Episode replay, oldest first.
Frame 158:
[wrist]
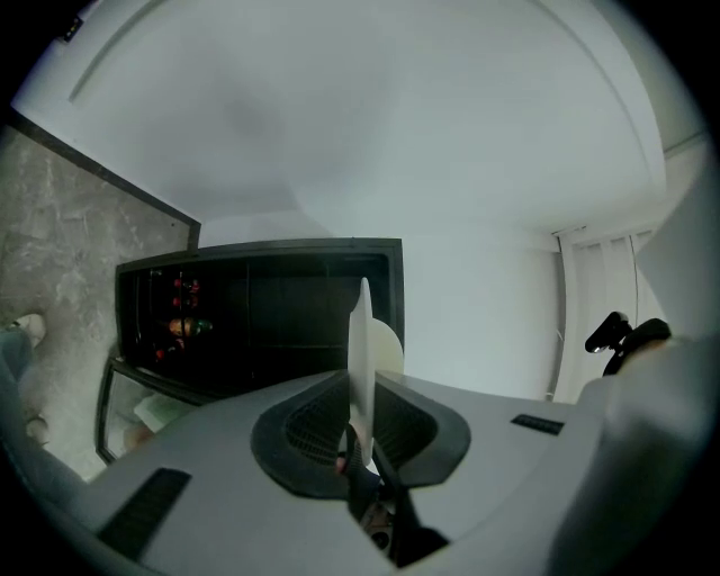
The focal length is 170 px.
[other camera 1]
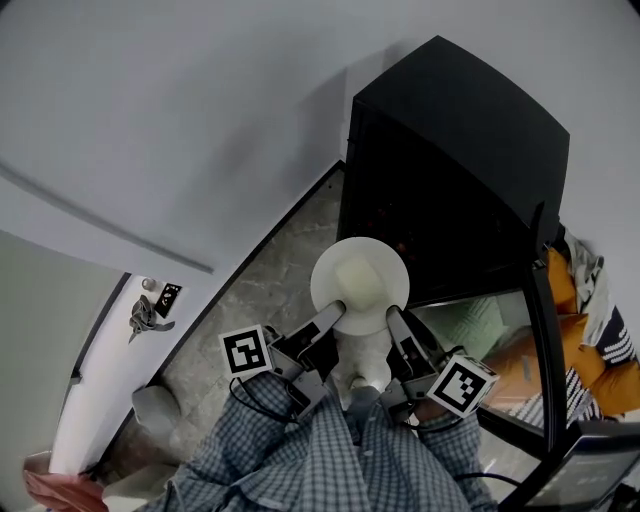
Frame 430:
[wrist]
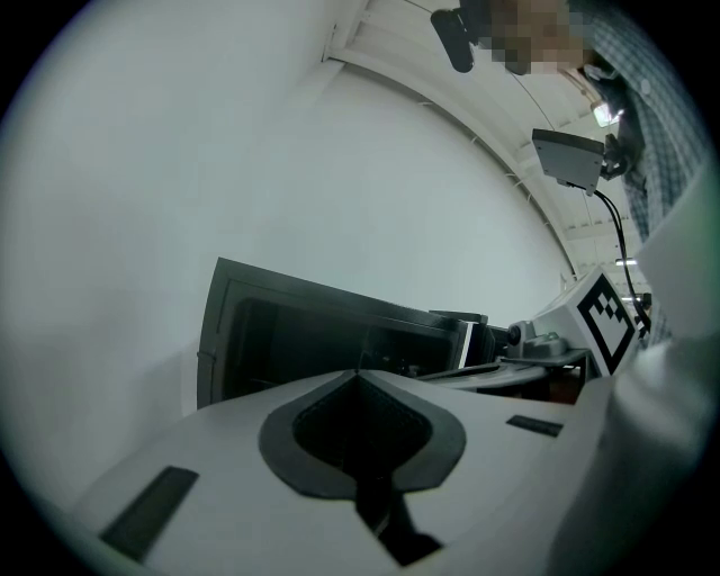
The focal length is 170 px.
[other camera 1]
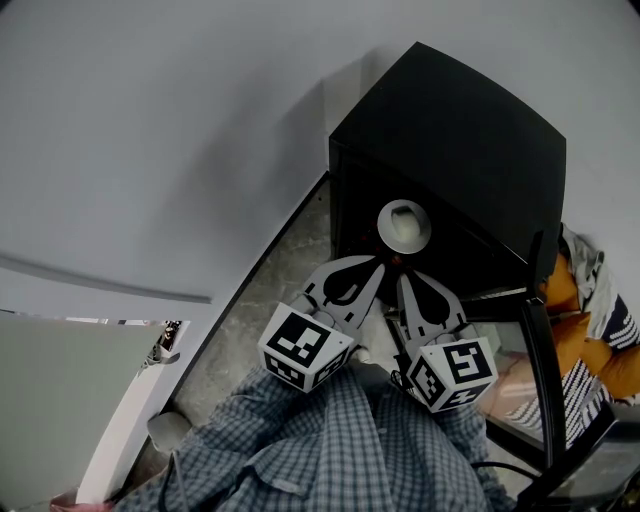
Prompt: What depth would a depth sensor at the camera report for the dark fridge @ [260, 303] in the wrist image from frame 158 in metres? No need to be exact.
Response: ~0.59 m

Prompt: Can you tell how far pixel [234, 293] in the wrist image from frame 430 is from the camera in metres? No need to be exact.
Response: ~0.14 m

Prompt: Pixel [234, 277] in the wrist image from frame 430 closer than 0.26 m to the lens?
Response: yes

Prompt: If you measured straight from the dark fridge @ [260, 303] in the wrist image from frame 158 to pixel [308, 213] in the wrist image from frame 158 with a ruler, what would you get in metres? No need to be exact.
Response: ~0.45 m

